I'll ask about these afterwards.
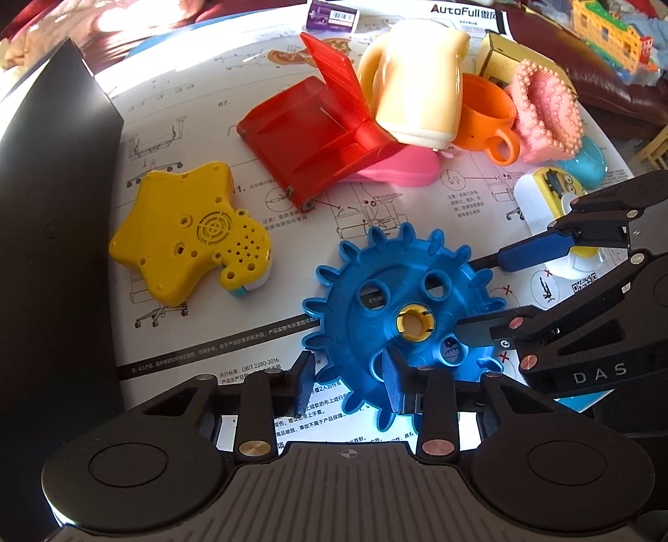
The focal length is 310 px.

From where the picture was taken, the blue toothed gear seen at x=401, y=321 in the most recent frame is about 0.174 metres away.
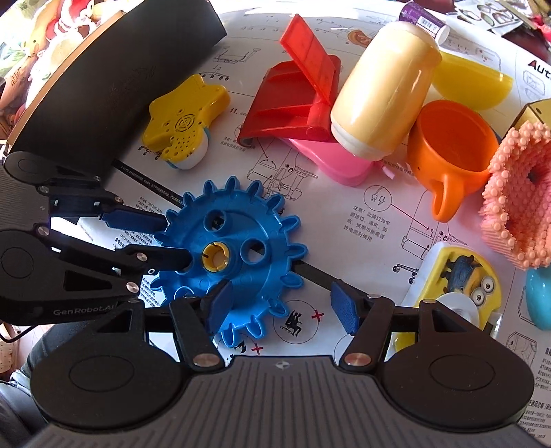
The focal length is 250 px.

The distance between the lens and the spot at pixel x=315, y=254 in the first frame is 0.194 metres.
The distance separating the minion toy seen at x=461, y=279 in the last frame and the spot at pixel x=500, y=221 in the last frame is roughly 0.041 metres.
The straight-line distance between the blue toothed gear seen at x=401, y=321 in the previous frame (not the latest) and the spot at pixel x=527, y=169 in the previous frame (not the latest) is 0.199 metres.
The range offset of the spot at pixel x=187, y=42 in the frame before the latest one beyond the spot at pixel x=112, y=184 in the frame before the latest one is 0.090 metres.
